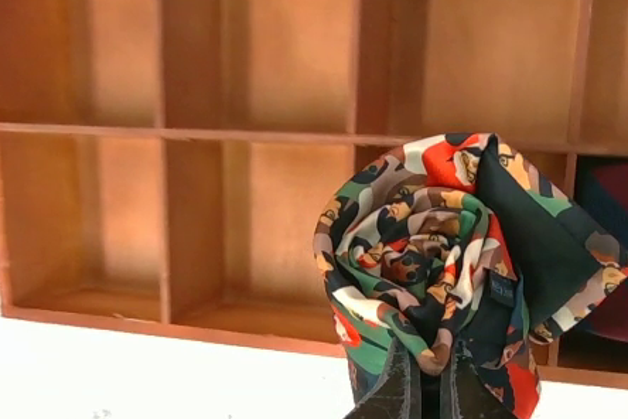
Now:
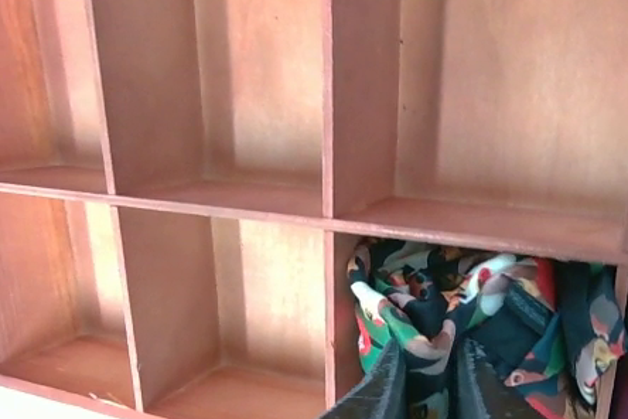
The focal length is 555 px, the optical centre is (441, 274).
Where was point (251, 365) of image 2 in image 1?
[253, 300]
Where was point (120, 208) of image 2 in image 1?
[167, 141]
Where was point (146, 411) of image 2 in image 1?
[172, 323]
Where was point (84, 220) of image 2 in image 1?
[96, 177]
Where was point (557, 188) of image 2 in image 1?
[516, 128]
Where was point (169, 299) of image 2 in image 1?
[192, 229]
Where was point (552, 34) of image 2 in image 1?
[508, 15]
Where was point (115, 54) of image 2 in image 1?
[169, 16]
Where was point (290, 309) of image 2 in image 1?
[293, 244]
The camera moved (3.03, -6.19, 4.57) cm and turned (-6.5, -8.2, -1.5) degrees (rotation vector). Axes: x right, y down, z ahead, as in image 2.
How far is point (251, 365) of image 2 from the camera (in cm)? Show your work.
Match in image 1: (253, 300)
Lens distortion: small
Corrected for the turn = (253, 300) rotated by (6.5, 8.2, 1.5) degrees = (338, 233)
Shift in y = 233 - 365 = -132 px
Pixels from centre = 233 - 274 = -41 px
Depth = (focal length * move down - pixels from centre * move ahead) / shift = (555 * (-6.19) - (-41) * 4.57) / (-132) = (-3435.45 - (-187.37)) / (-132) = -3248.08 / (-132) = 24.6 cm
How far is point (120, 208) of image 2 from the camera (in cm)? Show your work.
Match in image 1: (167, 141)
Lens distortion: small
Corrected for the turn = (167, 141) rotated by (6.5, 8.2, 1.5) degrees = (257, 76)
Shift in x = 257 - 120 = 137 px
Pixels from centre = 257 - 441 = -184 px
Depth = (focal length * move right - pixels from centre * move ahead) / shift = (555 * 3.03 - (-184) * 4.57) / 137 = (1681.65 - (-840.88)) / 137 = 2522.53 / 137 = 18.4 cm
